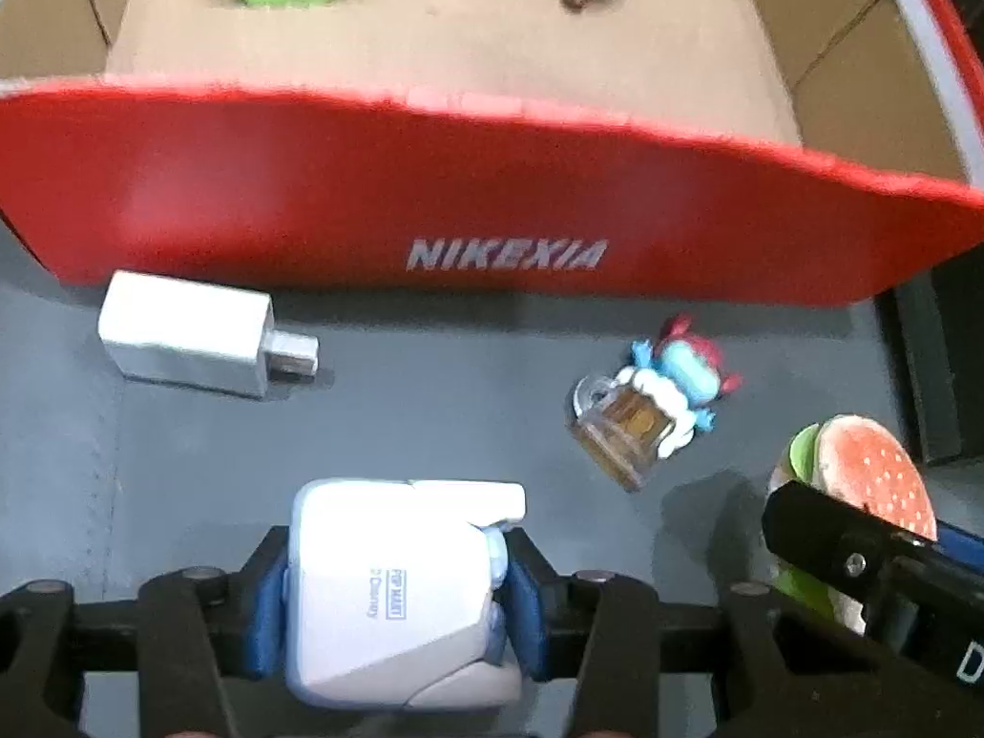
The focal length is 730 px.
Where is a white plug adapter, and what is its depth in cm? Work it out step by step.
Pixel: (166, 329)
Edge pixels: (100, 319), (317, 354)
Size in pixels = √((317 − 100)² + (354 − 319)²) = 220 px
Actual size ≈ 6.4 cm
Depth = focal length × actual size ÷ size in pixels = 730 × 6.4 ÷ 220 = 21.2 cm
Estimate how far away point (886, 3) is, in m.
0.21
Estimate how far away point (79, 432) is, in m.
0.21
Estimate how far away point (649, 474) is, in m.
0.23
